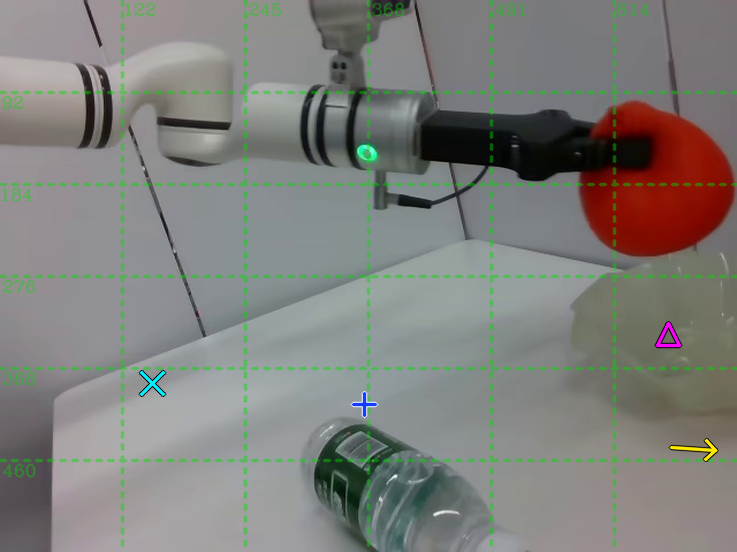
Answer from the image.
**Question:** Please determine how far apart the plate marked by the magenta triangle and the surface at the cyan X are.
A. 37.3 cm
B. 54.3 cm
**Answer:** B. 54.3 cm

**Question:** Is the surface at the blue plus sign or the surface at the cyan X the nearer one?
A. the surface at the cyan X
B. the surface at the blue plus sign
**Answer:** B. the surface at the blue plus sign

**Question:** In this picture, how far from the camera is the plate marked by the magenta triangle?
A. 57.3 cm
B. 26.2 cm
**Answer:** A. 57.3 cm

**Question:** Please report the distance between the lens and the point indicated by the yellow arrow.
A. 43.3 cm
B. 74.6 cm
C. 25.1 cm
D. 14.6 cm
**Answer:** A. 43.3 cm

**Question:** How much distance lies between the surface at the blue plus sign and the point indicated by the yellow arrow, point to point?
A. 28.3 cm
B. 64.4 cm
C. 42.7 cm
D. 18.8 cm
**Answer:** A. 28.3 cm

